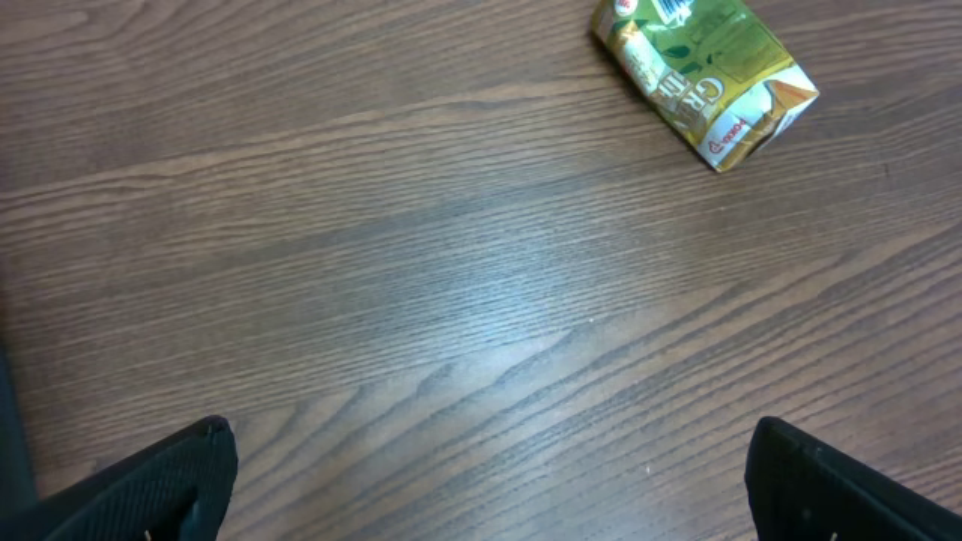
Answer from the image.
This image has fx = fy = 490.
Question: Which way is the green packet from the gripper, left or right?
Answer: right

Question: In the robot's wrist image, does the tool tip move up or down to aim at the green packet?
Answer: up

